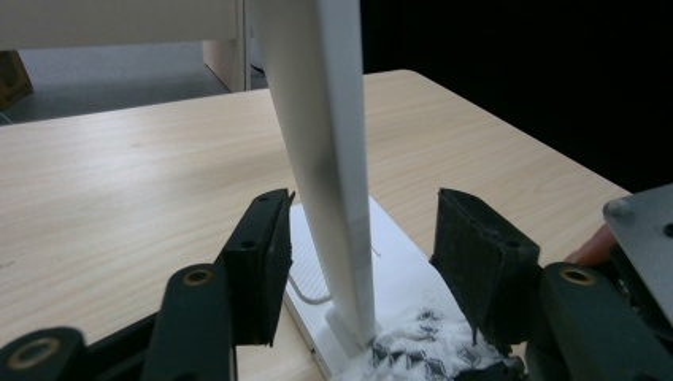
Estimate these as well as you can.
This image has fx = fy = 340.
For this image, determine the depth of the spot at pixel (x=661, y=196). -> about 10.9 cm
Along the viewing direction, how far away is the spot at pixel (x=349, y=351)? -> about 21.1 cm
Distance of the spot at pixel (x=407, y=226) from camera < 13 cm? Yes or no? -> no
